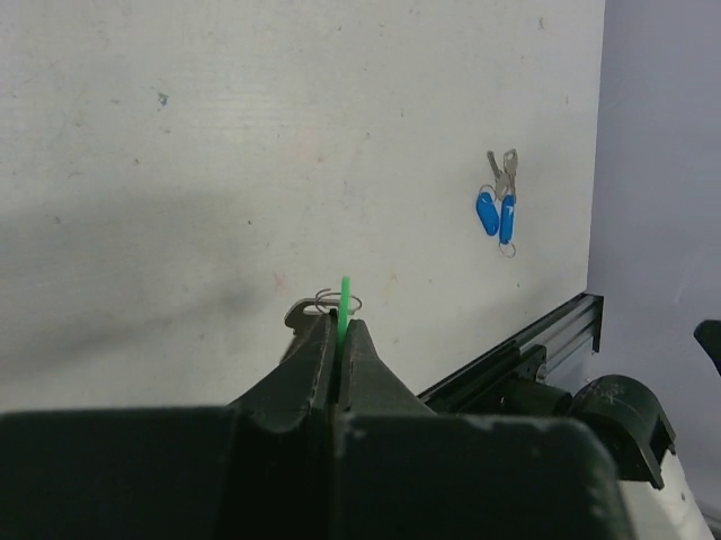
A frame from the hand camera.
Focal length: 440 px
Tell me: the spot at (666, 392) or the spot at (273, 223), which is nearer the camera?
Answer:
the spot at (273, 223)
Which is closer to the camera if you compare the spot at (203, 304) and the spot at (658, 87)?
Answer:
the spot at (203, 304)
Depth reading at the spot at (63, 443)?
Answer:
3.2 centimetres
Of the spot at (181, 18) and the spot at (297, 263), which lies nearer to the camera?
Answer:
the spot at (181, 18)
